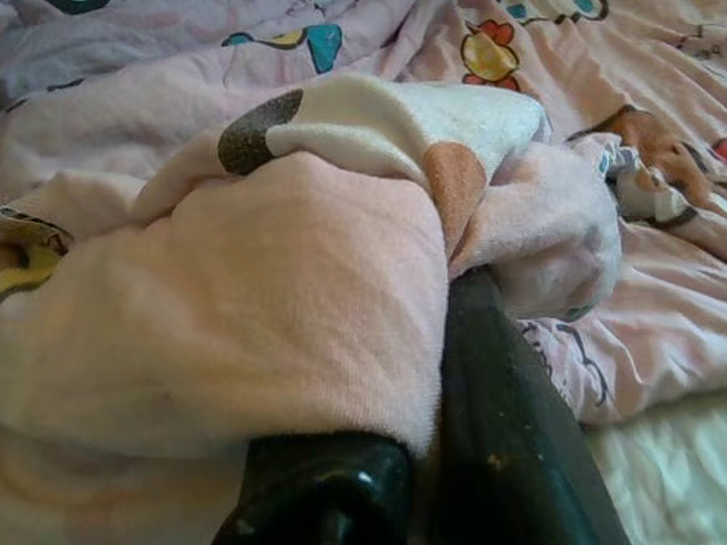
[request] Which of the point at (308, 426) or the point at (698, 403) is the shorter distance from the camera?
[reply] The point at (308, 426)
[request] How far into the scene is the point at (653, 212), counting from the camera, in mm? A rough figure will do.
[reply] 435 mm
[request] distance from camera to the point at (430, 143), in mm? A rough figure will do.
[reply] 75 mm
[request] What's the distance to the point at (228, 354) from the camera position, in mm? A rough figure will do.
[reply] 60 mm
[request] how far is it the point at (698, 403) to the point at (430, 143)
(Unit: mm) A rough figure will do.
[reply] 416 mm
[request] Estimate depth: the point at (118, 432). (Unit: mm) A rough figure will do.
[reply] 76 mm
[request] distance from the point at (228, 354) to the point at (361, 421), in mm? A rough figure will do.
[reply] 17 mm
